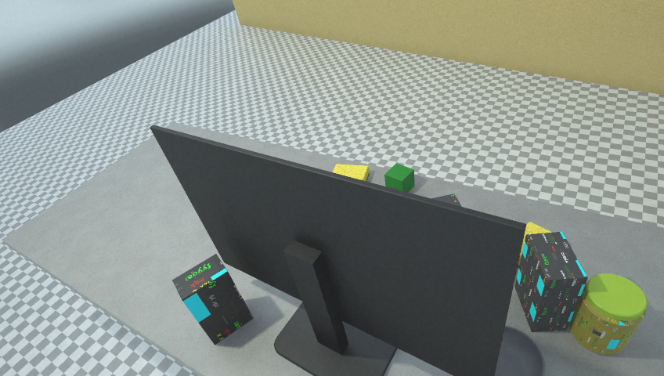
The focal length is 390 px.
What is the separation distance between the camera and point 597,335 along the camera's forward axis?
0.627 metres

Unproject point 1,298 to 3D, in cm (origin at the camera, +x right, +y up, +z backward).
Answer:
(-177.1, -59.5, -208.2)

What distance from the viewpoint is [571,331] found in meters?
0.682

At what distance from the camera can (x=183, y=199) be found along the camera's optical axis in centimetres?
119.4

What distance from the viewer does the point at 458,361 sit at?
1.807 feet

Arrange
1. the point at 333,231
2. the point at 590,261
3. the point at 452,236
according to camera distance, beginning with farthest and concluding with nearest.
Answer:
the point at 590,261 → the point at 333,231 → the point at 452,236

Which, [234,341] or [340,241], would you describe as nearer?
[340,241]

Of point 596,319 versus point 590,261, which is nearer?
point 596,319

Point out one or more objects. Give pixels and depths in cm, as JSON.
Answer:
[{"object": "cube", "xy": [400, 178], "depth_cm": 100.6}, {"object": "monitor", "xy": [355, 260], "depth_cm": 53.1}, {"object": "box", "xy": [549, 281], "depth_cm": 60.6}, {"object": "jar", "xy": [608, 313], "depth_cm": 59.1}]

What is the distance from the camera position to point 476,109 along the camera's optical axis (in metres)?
2.688

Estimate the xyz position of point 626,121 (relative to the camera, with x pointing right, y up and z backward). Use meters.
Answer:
(1.748, 0.393, -2.306)

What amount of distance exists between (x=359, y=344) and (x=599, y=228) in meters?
0.585

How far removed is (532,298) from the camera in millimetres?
681

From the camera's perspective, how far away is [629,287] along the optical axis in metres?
0.611

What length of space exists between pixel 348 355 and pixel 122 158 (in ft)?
3.859

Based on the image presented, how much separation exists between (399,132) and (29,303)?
233.9cm

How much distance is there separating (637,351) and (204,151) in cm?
77.6

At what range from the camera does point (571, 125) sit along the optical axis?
2366 mm
